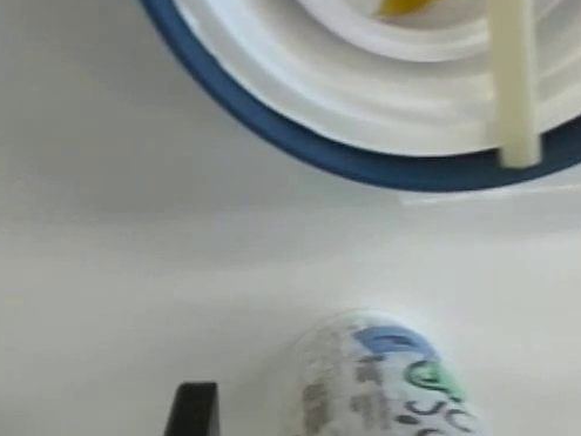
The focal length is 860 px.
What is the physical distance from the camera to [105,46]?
278mm

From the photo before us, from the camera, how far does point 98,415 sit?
328 millimetres

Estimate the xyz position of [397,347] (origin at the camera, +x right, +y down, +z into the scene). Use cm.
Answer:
(3.6, 4.4, 28.9)

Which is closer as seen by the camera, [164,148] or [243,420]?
[164,148]

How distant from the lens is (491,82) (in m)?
0.24

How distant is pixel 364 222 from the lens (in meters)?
0.31

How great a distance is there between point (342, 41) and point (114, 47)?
3.15 inches

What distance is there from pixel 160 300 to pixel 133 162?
2.06 inches

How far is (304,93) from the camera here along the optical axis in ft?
0.76

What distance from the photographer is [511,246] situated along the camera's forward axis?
0.31m

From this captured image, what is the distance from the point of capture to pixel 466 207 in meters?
0.31

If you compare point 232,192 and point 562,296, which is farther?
point 562,296

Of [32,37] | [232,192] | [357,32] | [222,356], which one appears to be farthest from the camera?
[222,356]

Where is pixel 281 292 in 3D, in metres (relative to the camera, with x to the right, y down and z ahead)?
(-0.003, 0.027, 0.314)

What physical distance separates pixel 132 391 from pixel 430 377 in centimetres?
11.9

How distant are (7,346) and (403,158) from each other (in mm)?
167

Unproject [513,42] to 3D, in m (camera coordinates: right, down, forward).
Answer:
(0.059, -0.046, 0.233)

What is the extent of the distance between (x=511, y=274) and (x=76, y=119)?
0.16 m

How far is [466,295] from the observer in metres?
0.32

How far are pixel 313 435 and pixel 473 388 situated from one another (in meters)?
0.11

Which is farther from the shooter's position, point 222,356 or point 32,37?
point 222,356

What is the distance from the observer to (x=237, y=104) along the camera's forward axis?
0.23 metres

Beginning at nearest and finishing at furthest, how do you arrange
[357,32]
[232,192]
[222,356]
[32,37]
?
[357,32] → [32,37] → [232,192] → [222,356]
